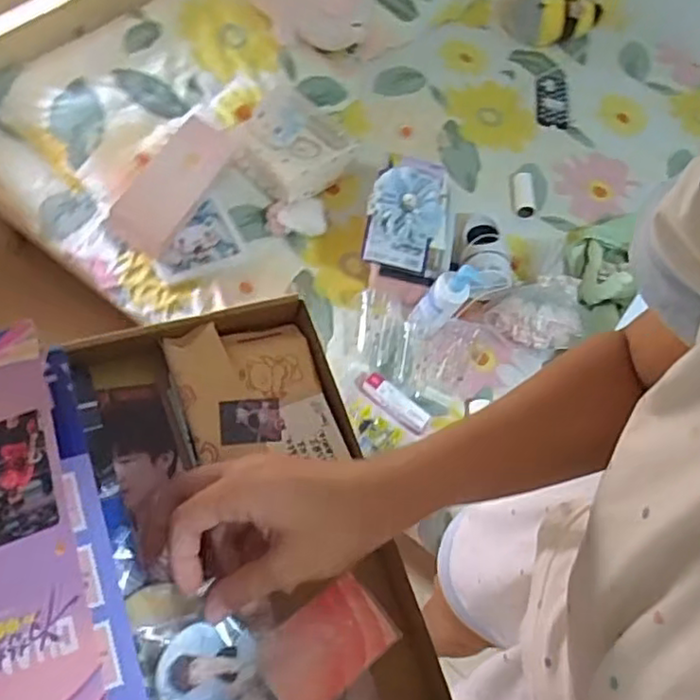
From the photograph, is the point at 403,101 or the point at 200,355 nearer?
the point at 200,355

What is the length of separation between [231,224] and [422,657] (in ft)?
3.454

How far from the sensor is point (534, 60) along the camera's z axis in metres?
1.586

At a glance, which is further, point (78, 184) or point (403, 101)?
point (403, 101)

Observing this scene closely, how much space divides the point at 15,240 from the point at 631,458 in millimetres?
1590

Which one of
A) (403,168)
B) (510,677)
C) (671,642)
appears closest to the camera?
(671,642)

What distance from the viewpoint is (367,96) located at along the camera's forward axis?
152.7cm

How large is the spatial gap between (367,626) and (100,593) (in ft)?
0.554

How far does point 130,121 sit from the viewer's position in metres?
1.327

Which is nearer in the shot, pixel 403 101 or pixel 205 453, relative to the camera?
pixel 205 453

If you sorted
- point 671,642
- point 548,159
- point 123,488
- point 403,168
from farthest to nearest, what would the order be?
point 548,159, point 403,168, point 123,488, point 671,642

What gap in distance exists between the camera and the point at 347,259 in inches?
51.84

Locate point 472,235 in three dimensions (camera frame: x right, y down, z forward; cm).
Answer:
(25.0, -23.1, 130.6)

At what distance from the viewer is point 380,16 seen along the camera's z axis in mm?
1514

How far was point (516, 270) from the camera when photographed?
137.9 cm

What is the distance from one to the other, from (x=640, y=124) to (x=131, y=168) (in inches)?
45.70

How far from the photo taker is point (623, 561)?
31.0 centimetres

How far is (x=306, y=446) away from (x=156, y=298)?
0.883 metres

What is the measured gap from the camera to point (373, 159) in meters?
1.414

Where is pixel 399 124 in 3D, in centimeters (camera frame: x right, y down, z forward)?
(11.5, -50.8, 148.2)

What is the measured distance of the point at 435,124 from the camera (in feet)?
4.909

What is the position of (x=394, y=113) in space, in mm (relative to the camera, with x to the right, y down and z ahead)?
(105, -536, 1492)

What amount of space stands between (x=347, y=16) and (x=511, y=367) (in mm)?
859
